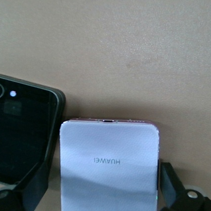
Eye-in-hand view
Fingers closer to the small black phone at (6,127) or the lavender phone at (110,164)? The lavender phone — that one's closer.
